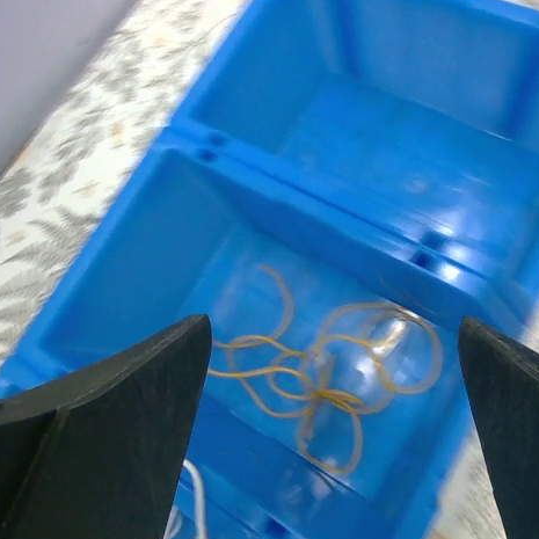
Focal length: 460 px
(1) For alignment with the blue bin at (x=398, y=146), would you move the gripper left or right?
Solution: right
(2) How deep is the blue bin at (x=398, y=146) relative to the fingertips, in the gripper's pointing direction (m)? Just the number.
Solution: 0.225
